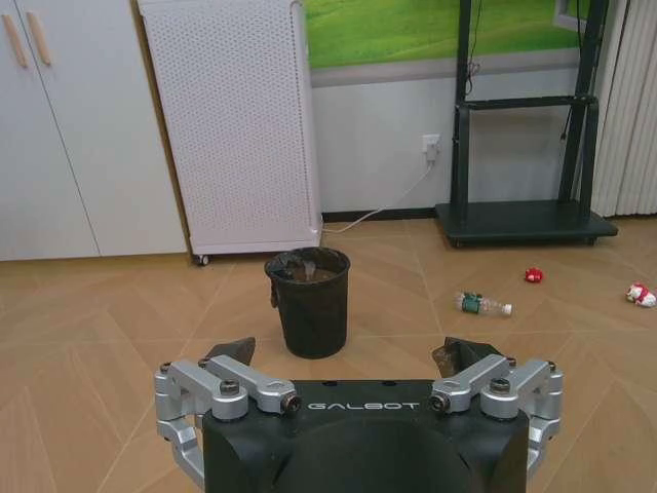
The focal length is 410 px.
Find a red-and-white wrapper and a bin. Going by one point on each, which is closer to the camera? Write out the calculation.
Red-and-white wrapper: pixel (641, 295), depth ≈ 129.3 cm
Bin: pixel (308, 302), depth ≈ 108.2 cm
Compare the depths: 108.2 < 129.3
Closer: bin
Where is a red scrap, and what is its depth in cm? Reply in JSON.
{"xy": [534, 274], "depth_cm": 147.6}
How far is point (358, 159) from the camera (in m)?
2.044
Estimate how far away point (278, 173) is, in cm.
160.7
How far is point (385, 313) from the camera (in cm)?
136.9
